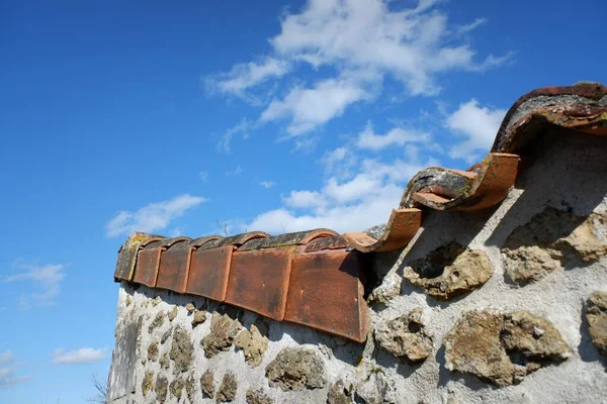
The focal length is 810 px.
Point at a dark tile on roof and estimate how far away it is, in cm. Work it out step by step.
Location: (286, 239)
Opposite edges: (238, 248), (334, 231)
Size in pixels = √((334 - 238)² + (248 - 231)²) = 97 px
Real size ≈ 27.2 cm
Distance = focal length · real size / size in pixels = 810 · 27.2 / 97 = 227.1 cm
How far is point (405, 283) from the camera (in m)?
1.834
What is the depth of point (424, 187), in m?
1.810
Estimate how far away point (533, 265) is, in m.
1.586
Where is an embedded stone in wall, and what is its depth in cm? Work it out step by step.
Location: (503, 345)
Opposite edges: (445, 346), (566, 344)
Size in pixels = √((566 - 445)² + (346 - 344)²) = 121 px
Real size ≈ 23.6 cm
Distance = focal length · real size / size in pixels = 810 · 23.6 / 121 = 158.0 cm
